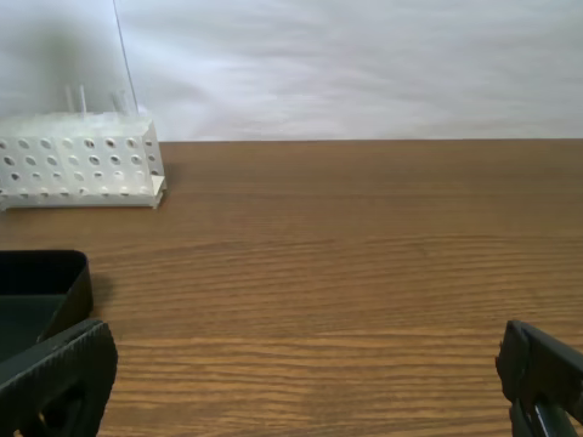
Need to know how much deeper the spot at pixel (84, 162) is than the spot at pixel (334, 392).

16.3 centimetres.

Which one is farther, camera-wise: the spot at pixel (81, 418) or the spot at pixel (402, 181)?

The spot at pixel (402, 181).

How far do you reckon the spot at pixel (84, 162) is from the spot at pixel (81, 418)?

40.1 centimetres.

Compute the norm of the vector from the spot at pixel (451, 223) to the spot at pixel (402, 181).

10.4 centimetres.

